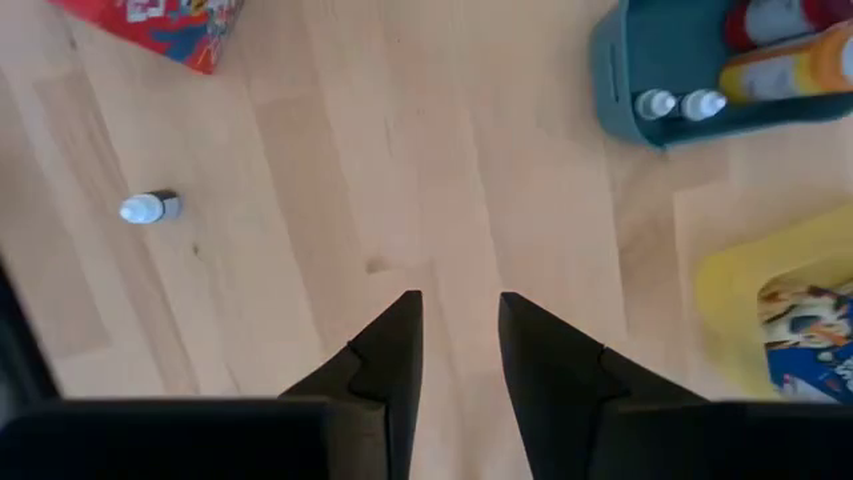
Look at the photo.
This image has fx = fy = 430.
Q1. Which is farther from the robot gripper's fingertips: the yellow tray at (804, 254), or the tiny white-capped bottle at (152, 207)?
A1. The yellow tray

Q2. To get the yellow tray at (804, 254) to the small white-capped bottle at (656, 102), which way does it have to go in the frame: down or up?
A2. Up

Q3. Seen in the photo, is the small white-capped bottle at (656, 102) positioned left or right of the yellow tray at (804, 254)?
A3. Left

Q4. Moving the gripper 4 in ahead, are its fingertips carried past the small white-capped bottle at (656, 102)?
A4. No

